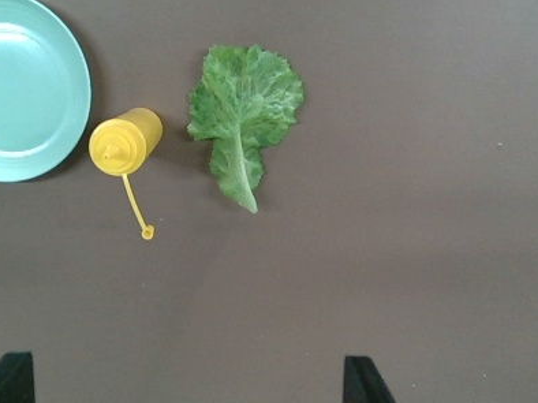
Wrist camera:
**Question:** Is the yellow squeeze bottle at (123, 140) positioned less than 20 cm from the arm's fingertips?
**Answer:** No.

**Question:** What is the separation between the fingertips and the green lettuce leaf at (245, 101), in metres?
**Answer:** 0.411 m.

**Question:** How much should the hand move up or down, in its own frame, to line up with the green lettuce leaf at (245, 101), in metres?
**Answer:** Up 0.091 m.

